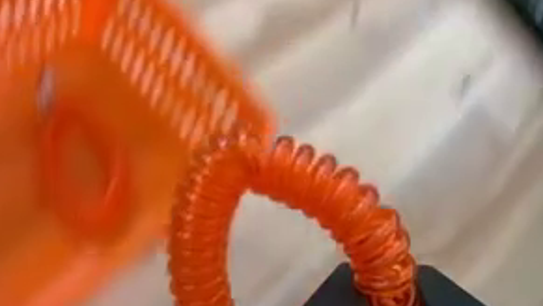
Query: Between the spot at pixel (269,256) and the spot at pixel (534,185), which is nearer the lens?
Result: The spot at pixel (269,256).
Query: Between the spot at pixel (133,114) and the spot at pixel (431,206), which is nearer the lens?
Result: The spot at pixel (133,114).
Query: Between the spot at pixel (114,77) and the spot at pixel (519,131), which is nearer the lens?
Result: The spot at pixel (114,77).
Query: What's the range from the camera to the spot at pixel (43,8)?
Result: 27.5 cm.
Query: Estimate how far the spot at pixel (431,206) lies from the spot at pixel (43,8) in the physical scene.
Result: 22.6 cm.
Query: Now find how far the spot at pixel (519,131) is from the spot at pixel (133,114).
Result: 25.7 cm.
